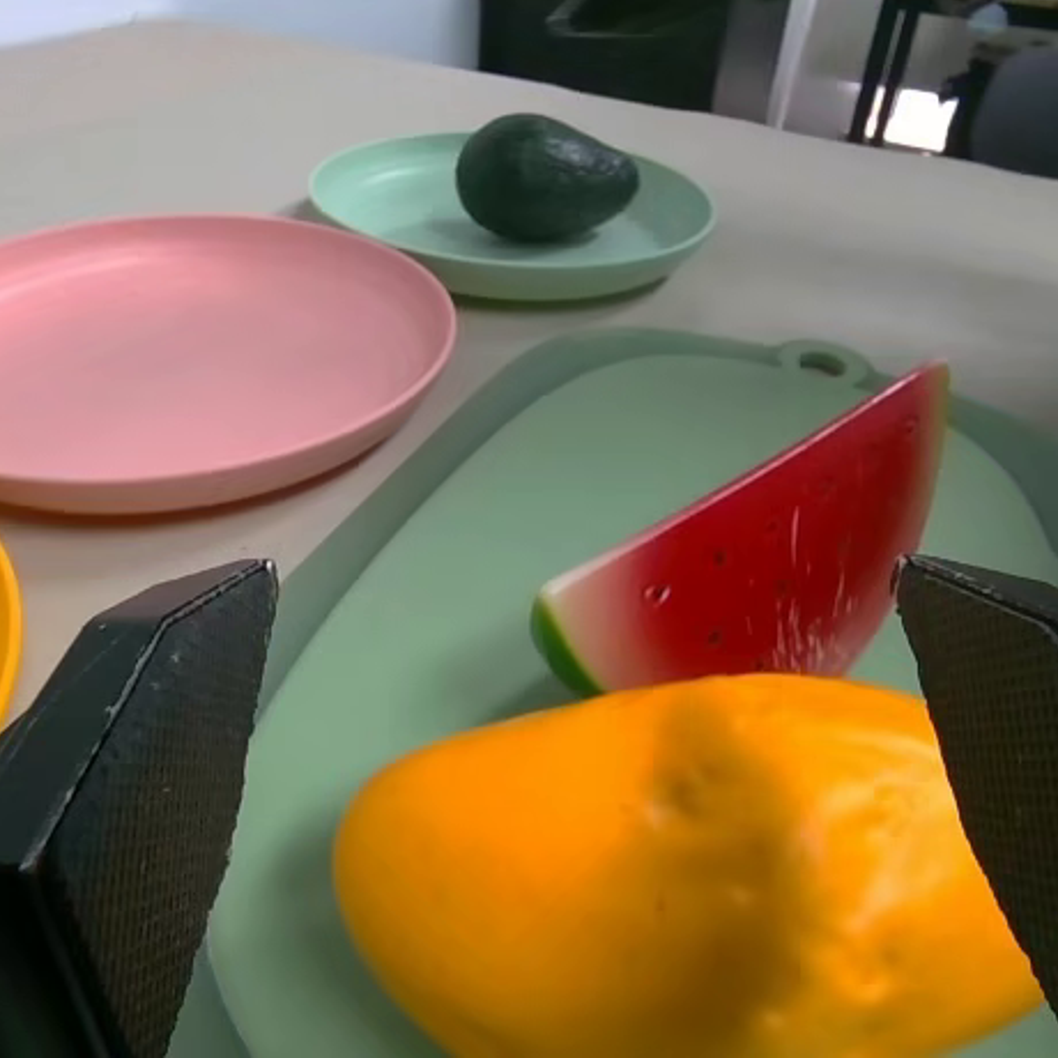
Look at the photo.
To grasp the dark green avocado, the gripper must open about 7 centimeters.
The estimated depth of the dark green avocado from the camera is 39 centimeters.
